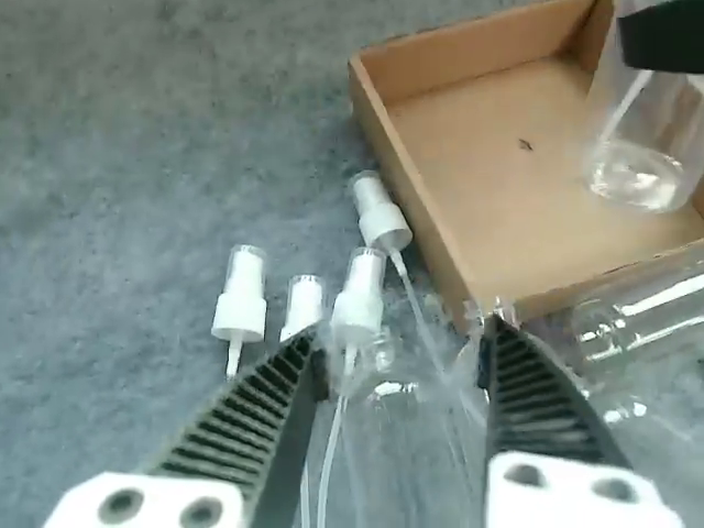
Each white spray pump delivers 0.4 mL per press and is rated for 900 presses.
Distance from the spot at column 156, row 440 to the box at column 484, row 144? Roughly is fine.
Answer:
It's about 9 inches.
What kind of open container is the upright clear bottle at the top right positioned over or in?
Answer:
Box
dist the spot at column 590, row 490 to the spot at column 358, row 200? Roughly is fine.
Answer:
About 7 inches apart.
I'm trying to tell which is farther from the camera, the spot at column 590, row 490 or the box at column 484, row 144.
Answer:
The box at column 484, row 144 sits farther back.
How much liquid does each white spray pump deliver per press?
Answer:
Each white spray pump delivers 0.4 mL per press.
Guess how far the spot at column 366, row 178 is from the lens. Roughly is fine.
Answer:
Close to 10 inches.
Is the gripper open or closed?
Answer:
The gripper is open.
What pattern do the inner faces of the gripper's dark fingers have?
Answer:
Parallel raised ridges
